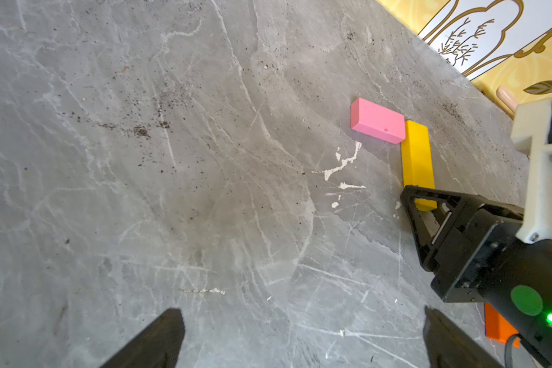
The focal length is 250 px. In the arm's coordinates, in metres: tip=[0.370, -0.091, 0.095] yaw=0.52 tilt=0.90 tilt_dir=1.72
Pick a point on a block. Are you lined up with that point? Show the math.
Block: pixel (376, 121)
Going straight down, the gripper lands at: (246, 304)
Error right in the picture ≈ 0.117 m
Error up in the picture ≈ 0.156 m
Picture right, in the arm's axes = (cos(yaw), sin(yaw)) = (cos(0.52), sin(0.52)) = (0.868, 0.497)
Picture up, in the arm's axes = (-sin(yaw), cos(yaw)) = (-0.497, 0.868)
Move = error right × picture right + error up × picture up = 0.117 × (0.868, 0.497) + 0.156 × (-0.497, 0.868) = (0.024, 0.194) m
Target = tip + move = (0.370, -0.091) + (0.024, 0.194) = (0.394, 0.103) m
Length of the move = √(0.024² + 0.194²) = 0.195 m
Lined up (within 0.02 m)? 0.195 ≥ 0.02, so no
